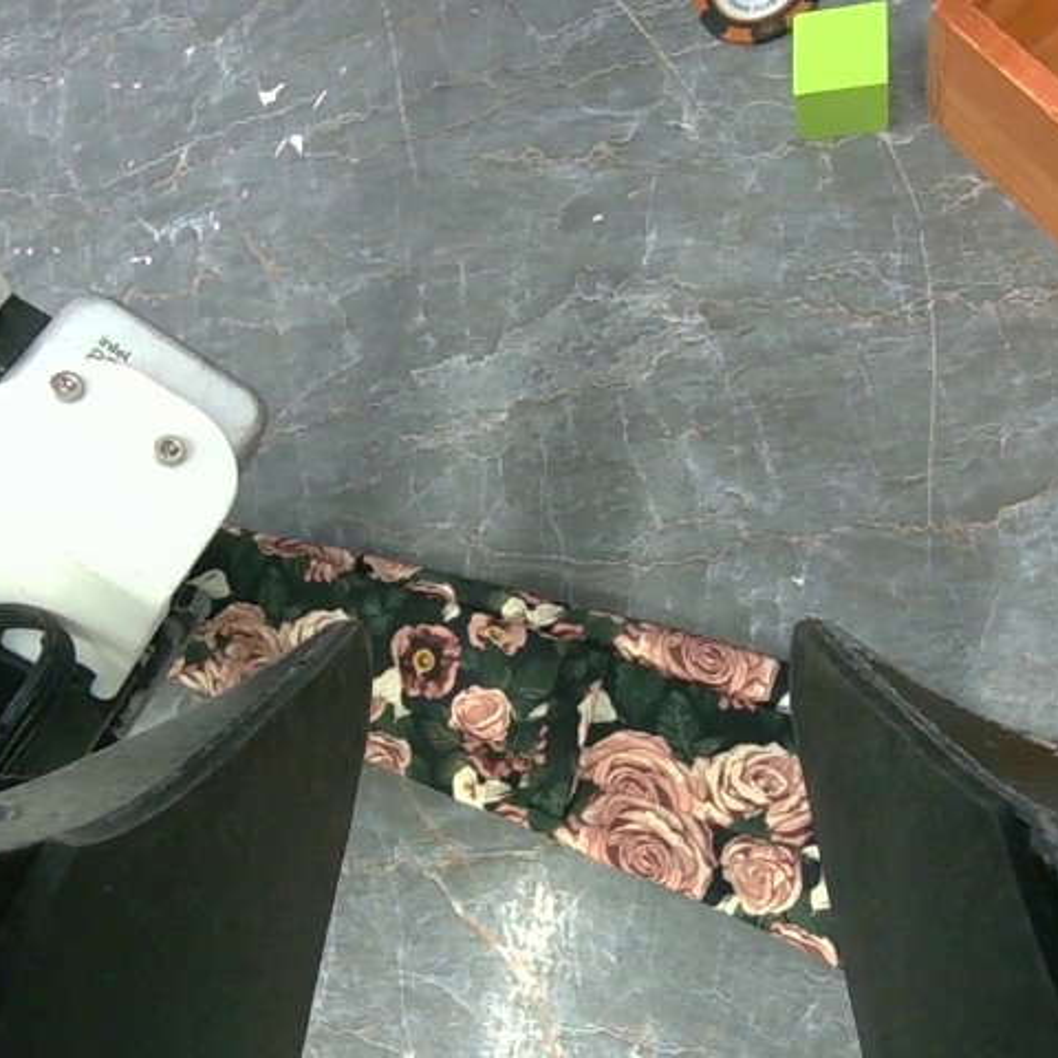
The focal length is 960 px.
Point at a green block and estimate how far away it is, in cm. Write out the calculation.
Position in the image: (862, 76)
Endpoints: (794, 72), (888, 67)
Apparent span = √((888 - 794)² + (72 - 67)²) = 94 px
Physical span ≈ 2.5 cm
Distance = focal length · physical span / apparent span = 960 · 2.5 / 94 = 25.5 cm
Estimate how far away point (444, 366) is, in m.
0.31
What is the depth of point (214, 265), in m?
0.34
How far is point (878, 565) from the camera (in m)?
0.26
